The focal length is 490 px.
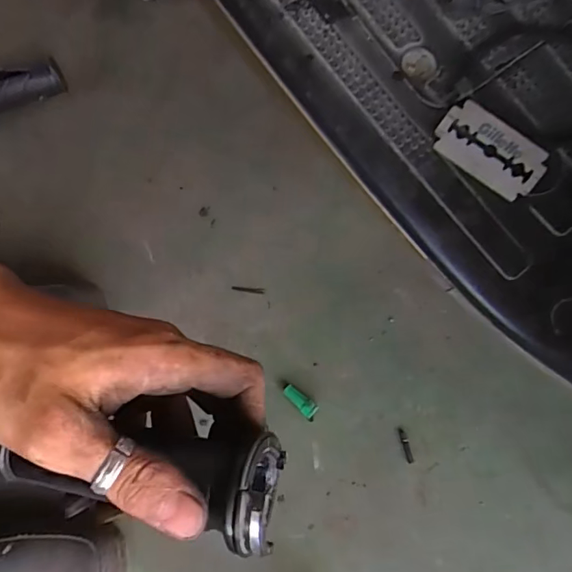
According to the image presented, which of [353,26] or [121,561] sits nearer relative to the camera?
[353,26]

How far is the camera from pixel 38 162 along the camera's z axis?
19.82 inches

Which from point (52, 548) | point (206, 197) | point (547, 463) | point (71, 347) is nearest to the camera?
point (71, 347)

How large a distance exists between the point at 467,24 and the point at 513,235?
8.6cm

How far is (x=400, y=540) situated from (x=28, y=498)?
0.313 metres

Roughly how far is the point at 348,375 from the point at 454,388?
9.6cm

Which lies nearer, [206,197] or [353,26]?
[353,26]

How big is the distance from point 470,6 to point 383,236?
0.311 meters

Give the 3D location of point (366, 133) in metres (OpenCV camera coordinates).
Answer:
(0.031, -0.059, 0.189)

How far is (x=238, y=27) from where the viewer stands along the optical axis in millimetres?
194

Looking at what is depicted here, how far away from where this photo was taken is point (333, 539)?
40.9 centimetres

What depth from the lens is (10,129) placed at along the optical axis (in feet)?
1.689

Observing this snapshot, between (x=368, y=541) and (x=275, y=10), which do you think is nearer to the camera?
(x=275, y=10)

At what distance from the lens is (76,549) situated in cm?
37.5

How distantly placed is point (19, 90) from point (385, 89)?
46.8 centimetres

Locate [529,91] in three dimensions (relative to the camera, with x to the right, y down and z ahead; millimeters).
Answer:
(97, -77, 194)

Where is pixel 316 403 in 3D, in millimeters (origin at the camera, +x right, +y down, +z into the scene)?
(27, 105, 436)

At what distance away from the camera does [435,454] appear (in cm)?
42.3

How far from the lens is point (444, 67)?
19.3cm

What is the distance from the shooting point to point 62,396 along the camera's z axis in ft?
0.575

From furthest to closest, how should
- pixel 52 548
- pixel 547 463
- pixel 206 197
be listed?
pixel 206 197
pixel 547 463
pixel 52 548

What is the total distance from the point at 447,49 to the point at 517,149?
49 mm

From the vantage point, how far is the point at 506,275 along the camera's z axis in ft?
0.601
